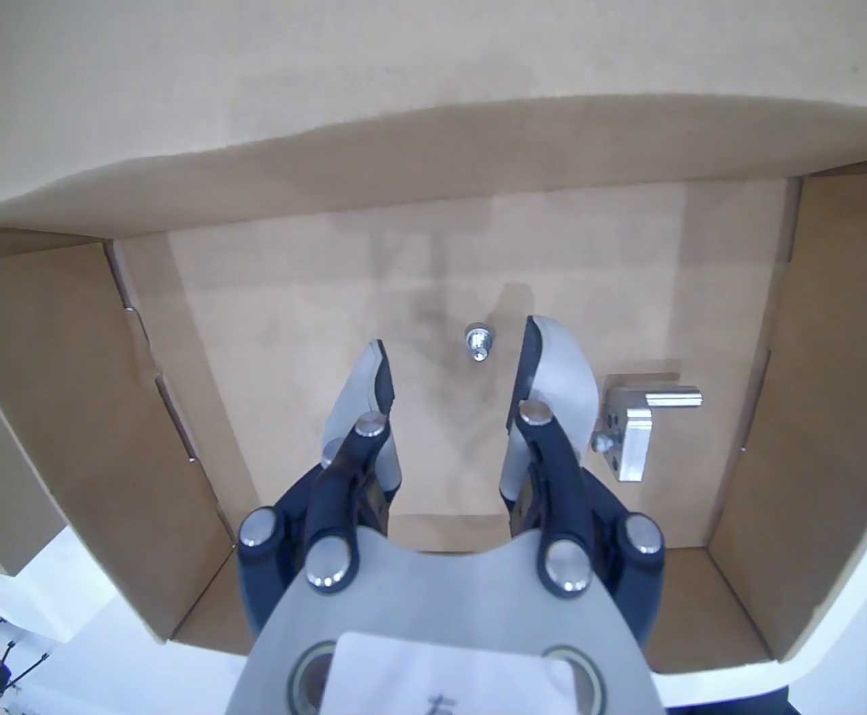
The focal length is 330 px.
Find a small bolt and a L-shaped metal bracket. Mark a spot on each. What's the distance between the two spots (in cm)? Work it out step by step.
Small bolt: pixel (478, 343), depth ≈ 14.4 cm
L-shaped metal bracket: pixel (634, 428), depth ≈ 13.4 cm
Gap across the image ≈ 7.2 cm
Depth gap = 14.4 − 13.4 = 1.0 cm
Total distance = √(gap across the image² + depth gap²) = √(7.2² + 1.0²) = 7.3 cm
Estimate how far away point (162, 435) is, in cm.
16.2
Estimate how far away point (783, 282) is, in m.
0.129
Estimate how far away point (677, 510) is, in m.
0.175
